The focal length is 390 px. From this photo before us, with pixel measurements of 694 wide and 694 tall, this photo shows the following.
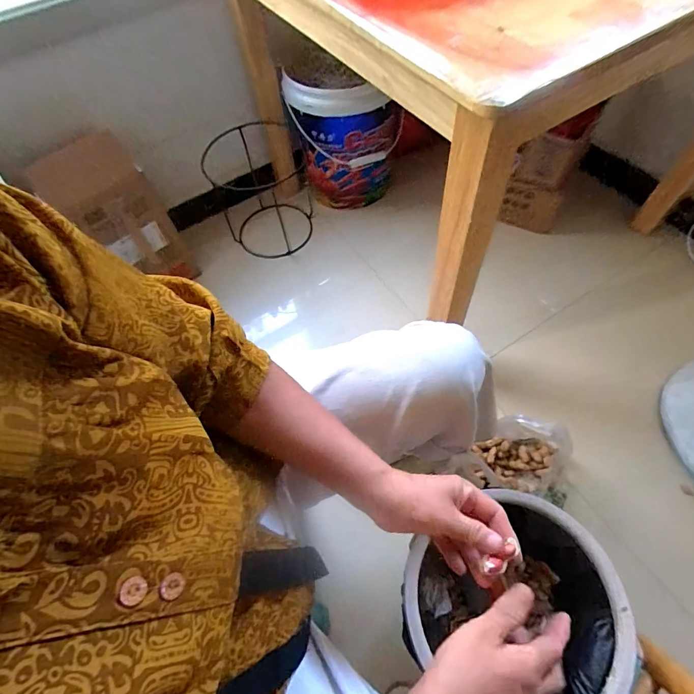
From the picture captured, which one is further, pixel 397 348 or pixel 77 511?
pixel 397 348

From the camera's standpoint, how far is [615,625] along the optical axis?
0.475 metres

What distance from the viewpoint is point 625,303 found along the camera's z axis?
101.8 cm

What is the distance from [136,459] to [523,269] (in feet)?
3.471

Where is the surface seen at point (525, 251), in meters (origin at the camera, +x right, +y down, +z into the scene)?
(0.478, -0.257, 1.057)

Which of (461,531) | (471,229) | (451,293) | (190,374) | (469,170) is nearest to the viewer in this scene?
(190,374)

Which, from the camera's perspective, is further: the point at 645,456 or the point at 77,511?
the point at 645,456

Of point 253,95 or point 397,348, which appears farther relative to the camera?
point 253,95

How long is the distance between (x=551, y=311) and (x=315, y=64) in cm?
83.3

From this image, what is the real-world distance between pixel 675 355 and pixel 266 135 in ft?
3.926

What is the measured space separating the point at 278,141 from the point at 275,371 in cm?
99.5

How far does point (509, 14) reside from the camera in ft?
1.591

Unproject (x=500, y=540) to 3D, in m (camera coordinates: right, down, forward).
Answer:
(0.137, 0.173, 0.351)

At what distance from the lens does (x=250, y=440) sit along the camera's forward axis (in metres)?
0.373

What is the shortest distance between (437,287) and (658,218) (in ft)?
2.904

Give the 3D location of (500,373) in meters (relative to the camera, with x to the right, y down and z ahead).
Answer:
(0.358, 0.061, 0.919)

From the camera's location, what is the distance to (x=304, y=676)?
36.6 cm

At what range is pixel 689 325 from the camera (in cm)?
96.7

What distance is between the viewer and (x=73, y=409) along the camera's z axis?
0.618 feet

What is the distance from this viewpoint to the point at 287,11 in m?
0.714

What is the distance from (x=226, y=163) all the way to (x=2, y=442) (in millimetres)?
1185

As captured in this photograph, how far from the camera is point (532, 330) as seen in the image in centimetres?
100.2

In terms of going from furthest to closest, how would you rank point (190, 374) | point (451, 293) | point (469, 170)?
1. point (451, 293)
2. point (469, 170)
3. point (190, 374)
